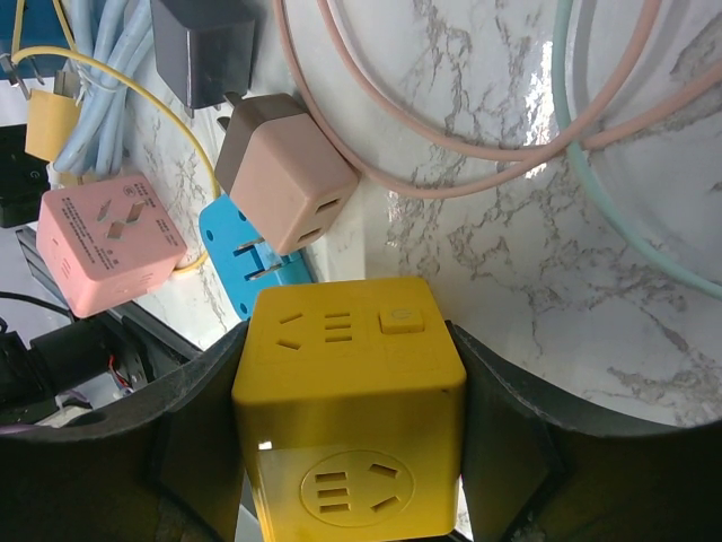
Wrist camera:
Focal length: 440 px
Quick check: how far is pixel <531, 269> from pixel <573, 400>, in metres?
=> 0.052 metres
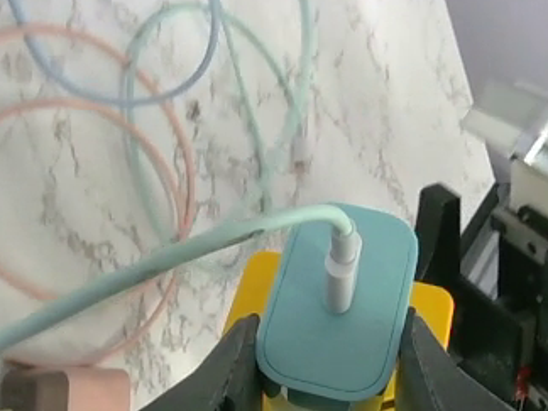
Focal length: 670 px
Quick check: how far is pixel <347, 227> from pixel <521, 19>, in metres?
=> 0.610 metres
